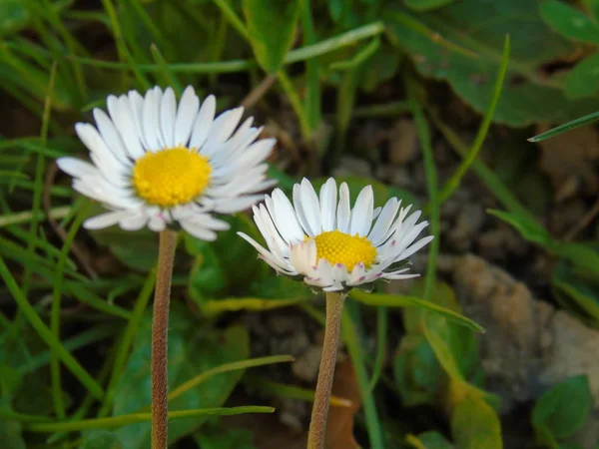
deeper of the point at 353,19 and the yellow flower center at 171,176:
point at 353,19
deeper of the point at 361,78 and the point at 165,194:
point at 361,78
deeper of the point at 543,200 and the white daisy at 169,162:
point at 543,200
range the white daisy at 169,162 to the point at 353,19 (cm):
6
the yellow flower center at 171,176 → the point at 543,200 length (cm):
8
